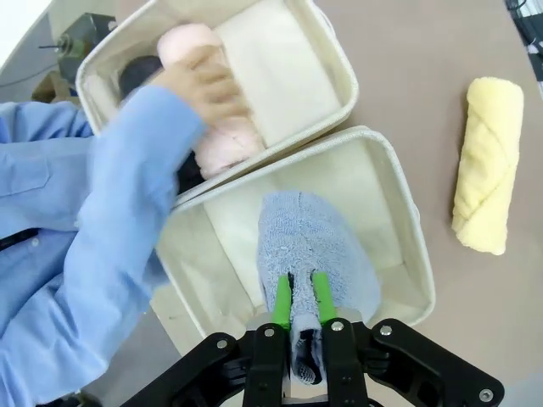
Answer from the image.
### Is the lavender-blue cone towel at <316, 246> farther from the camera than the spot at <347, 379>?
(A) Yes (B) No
(A)

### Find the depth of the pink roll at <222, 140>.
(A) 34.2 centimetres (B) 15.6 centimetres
(A)

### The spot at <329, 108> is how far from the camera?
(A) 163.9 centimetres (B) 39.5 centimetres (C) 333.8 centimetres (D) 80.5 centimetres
(B)

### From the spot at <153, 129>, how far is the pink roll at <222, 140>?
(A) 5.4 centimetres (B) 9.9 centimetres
(B)

